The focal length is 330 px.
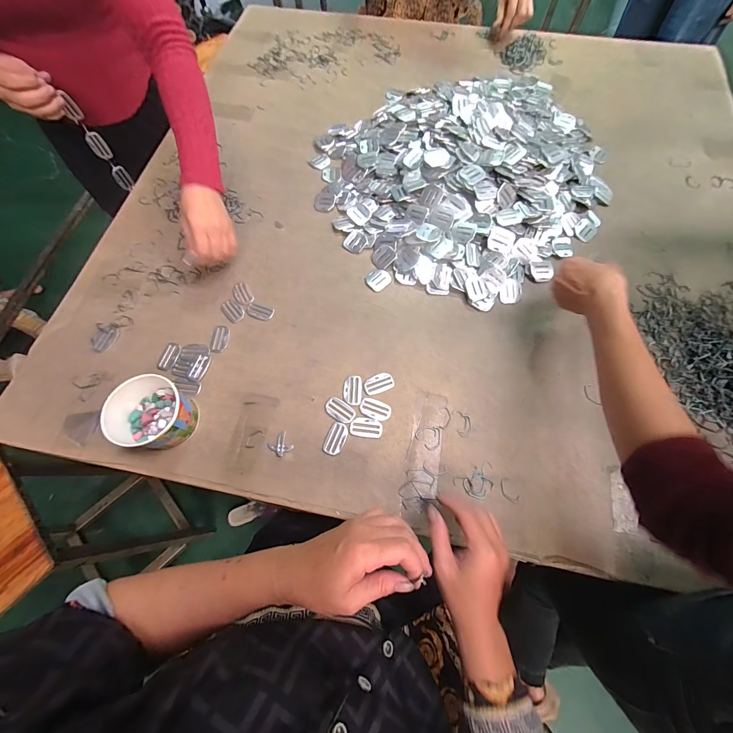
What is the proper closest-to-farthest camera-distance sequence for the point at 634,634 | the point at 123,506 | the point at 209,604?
the point at 209,604, the point at 634,634, the point at 123,506

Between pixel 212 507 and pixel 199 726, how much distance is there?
3.573 ft

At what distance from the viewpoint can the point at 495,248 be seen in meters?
0.557

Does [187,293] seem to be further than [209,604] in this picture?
Yes

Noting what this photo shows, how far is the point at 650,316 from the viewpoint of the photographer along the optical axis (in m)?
0.527

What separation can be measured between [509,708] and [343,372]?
39.6 centimetres

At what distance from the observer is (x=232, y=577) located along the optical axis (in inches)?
11.68

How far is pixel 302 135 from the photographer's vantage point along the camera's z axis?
0.728m

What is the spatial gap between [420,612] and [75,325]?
703mm

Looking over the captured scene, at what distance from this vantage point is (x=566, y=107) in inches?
29.46

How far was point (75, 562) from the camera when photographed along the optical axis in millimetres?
640

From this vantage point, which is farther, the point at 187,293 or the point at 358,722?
the point at 187,293

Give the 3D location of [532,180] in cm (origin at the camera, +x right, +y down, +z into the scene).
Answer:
(28.7, -32.4, 56.9)

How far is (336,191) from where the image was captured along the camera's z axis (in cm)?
64.0

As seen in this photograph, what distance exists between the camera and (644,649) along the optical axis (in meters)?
0.364

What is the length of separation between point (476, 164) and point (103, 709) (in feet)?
2.446

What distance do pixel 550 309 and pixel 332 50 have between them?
858 millimetres

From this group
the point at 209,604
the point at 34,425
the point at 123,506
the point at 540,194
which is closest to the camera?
the point at 209,604

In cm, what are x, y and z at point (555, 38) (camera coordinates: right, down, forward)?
(48.0, -83.5, 83.4)

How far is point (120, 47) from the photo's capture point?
59.2 cm

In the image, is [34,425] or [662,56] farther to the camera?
[662,56]

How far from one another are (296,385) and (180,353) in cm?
19.6

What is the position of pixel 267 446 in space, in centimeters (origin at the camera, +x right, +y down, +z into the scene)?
(-14.0, 11.4, 46.5)
